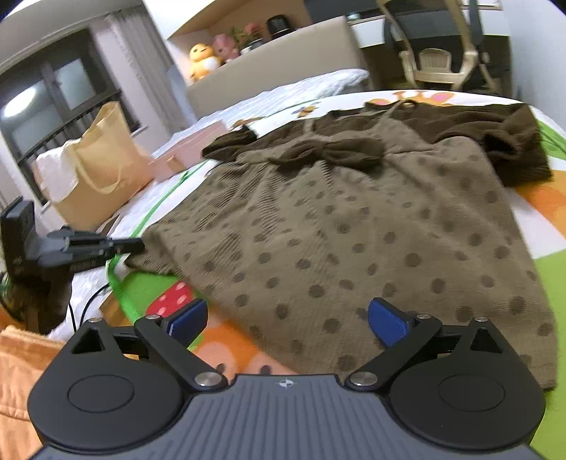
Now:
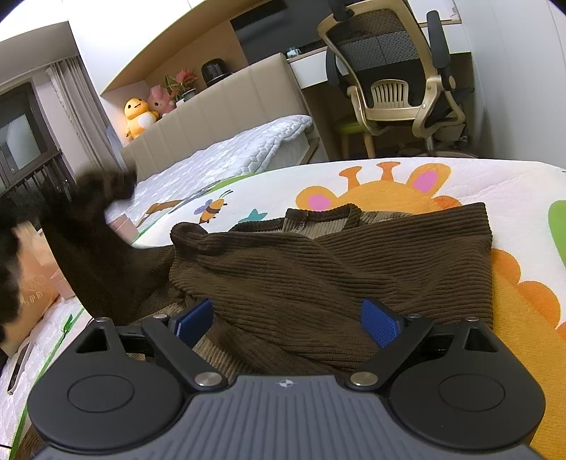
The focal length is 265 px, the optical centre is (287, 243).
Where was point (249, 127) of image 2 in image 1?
[313, 75]
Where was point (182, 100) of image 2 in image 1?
[248, 48]
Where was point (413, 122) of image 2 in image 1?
[452, 85]
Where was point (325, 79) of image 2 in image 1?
[382, 42]
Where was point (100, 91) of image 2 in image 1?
[167, 35]
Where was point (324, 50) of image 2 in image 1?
[383, 17]
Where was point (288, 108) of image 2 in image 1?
[347, 63]
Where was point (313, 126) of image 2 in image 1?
[369, 80]
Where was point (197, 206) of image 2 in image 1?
[293, 110]
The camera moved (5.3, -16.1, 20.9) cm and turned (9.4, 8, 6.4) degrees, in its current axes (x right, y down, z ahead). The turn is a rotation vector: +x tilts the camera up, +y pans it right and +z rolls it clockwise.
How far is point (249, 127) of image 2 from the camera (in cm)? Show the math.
Match in image 1: (313, 75)
Lens distortion: too large to triangulate
Depth by eye ≈ 130.1 cm
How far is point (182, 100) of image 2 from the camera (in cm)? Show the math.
Match in image 1: (248, 48)
Lens distortion: too large to triangulate
Depth by eye ≈ 159.0 cm
